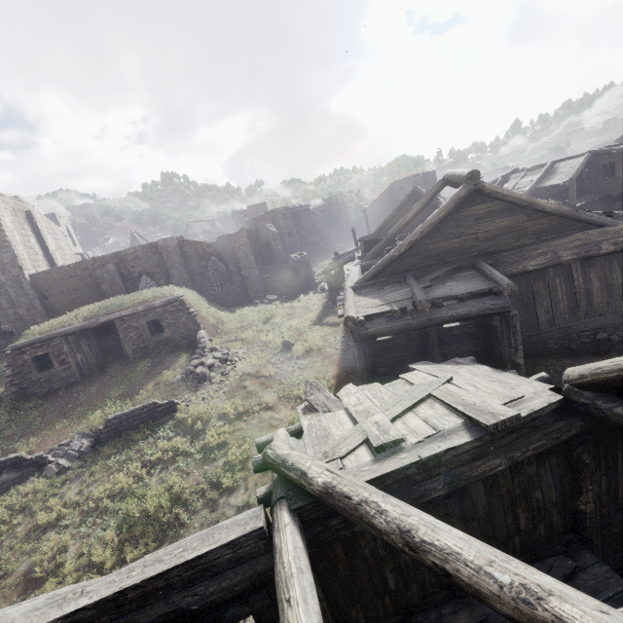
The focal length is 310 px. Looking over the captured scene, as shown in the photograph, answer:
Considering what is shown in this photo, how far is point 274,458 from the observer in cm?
470

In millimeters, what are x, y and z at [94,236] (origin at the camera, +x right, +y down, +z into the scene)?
(-55495, -19330, 79812)

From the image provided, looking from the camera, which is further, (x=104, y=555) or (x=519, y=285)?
(x=519, y=285)

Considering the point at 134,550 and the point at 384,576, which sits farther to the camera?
the point at 134,550

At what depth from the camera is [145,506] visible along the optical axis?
8336mm

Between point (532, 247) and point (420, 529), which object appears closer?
point (420, 529)

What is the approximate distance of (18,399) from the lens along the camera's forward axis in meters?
15.2

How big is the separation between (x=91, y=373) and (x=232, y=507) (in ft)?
41.3

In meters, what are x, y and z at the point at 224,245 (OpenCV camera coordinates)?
(-12.11, -9.13, 43.28)

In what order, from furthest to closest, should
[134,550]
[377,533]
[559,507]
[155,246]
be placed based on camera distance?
[155,246], [134,550], [559,507], [377,533]

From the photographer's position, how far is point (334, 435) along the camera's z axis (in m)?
5.64

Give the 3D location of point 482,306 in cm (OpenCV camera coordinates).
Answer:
(484, -15, 883)

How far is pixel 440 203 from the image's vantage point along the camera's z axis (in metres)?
19.9

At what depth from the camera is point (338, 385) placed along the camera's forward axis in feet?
37.9

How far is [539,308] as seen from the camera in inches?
414

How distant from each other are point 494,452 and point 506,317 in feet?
17.8

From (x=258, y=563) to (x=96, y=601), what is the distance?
6.56 feet

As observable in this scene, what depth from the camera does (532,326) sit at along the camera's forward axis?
10758 millimetres

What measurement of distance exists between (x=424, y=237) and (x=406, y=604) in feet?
31.2

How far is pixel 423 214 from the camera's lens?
23219 millimetres

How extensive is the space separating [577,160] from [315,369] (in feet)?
83.8

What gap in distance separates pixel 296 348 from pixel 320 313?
5.34 metres

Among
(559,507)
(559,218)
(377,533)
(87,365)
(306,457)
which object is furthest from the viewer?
(87,365)
